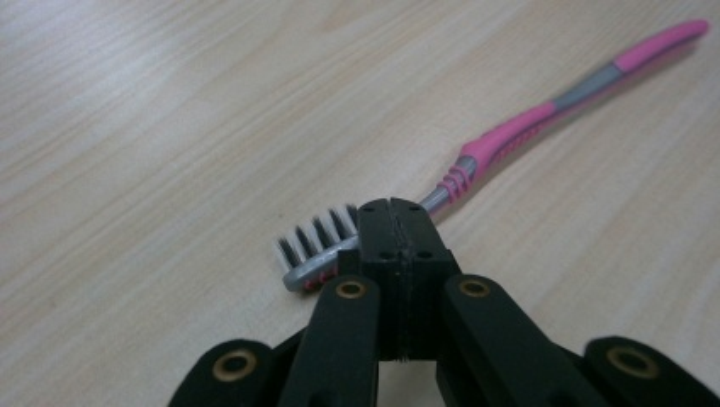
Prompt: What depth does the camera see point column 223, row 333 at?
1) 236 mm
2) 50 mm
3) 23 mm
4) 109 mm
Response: 4

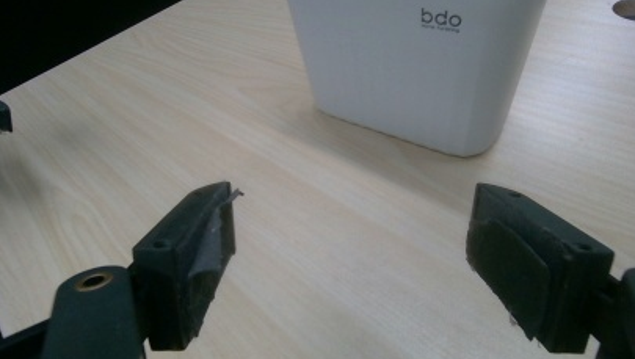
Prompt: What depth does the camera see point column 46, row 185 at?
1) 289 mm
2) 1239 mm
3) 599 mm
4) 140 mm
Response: 1

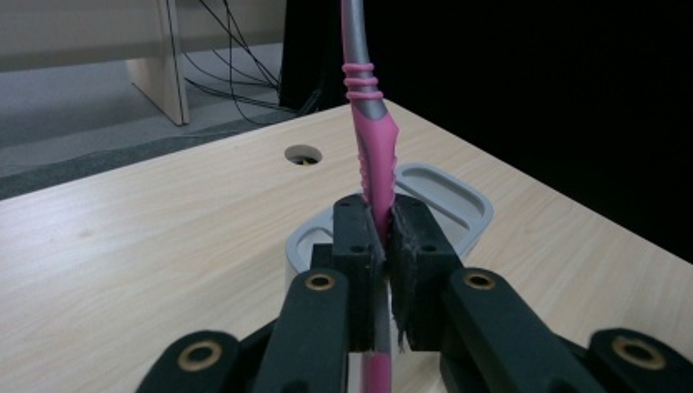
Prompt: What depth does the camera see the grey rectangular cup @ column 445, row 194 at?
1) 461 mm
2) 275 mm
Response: 2

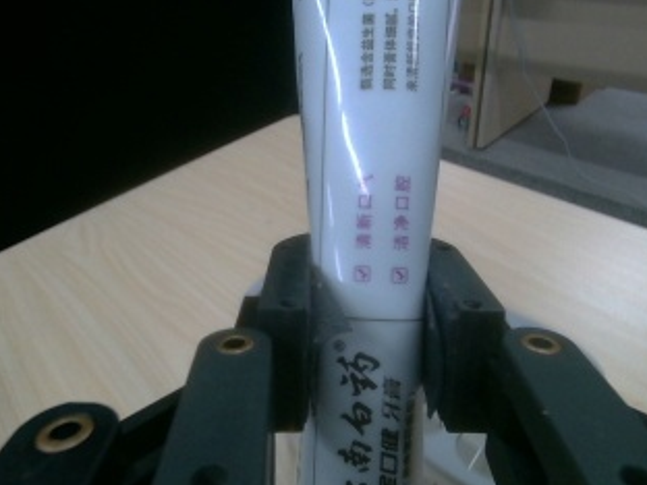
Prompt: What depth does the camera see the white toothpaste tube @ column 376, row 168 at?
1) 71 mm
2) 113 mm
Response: 1

